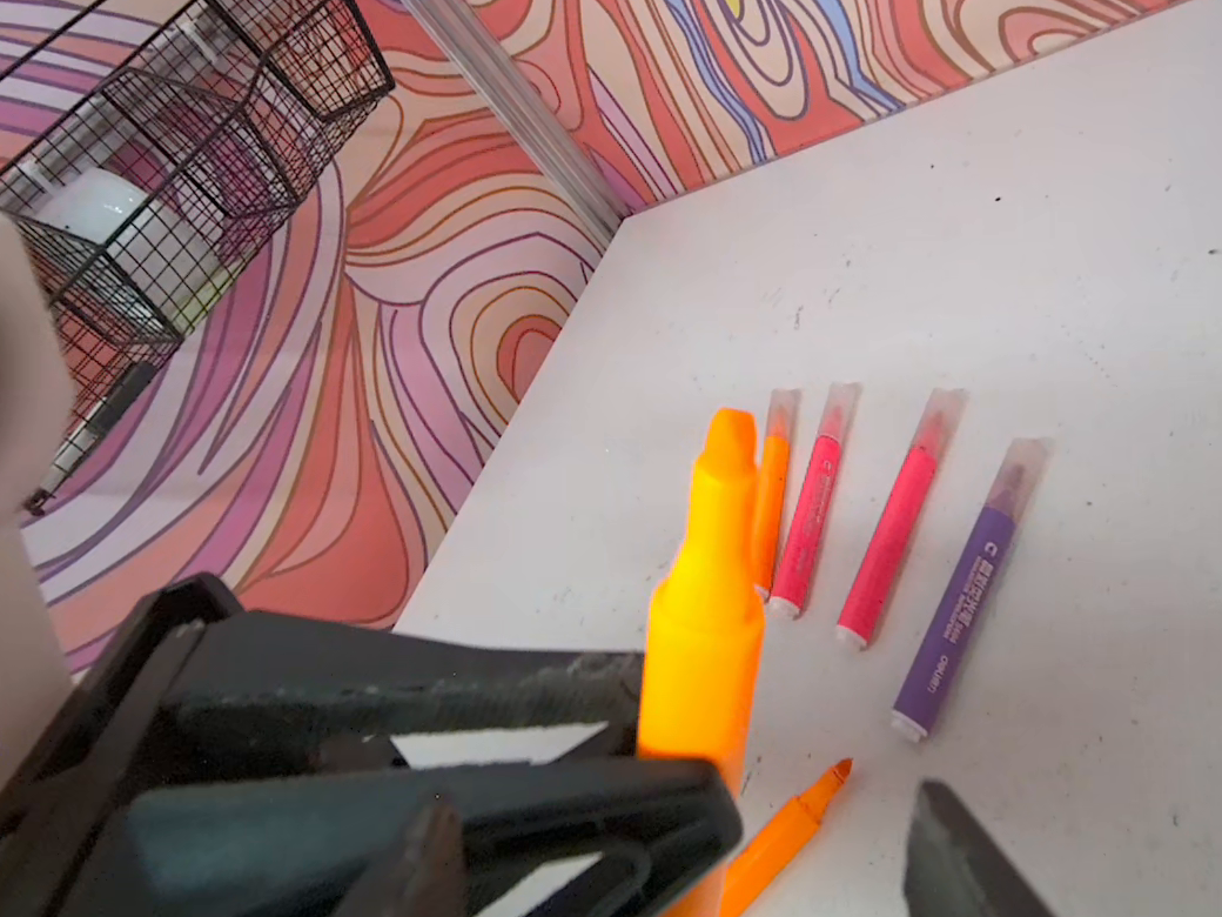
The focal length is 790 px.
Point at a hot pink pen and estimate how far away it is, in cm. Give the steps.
Location: (893, 534)
Edge pixels: (849, 646), (947, 390)
Span in the image = √((947 − 849)² + (646 − 390)²) = 274 px
True span ≈ 13.9 cm
Depth = focal length × true span ÷ span in the image = 790 × 13.9 ÷ 274 = 40.1 cm
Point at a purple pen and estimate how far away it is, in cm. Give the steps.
Location: (940, 656)
Edge pixels: (905, 735), (1037, 439)
Span in the image = √((1037 − 905)² + (735 − 439)²) = 324 px
True span ≈ 14.0 cm
Depth = focal length × true span ÷ span in the image = 790 × 14.0 ÷ 324 = 34.1 cm
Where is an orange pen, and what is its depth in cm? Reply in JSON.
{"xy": [705, 617], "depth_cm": 11.0}
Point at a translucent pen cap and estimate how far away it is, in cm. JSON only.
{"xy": [1026, 455], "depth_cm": 36.7}
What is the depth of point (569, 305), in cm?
87.9
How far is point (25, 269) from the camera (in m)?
0.099
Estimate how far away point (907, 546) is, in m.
0.384
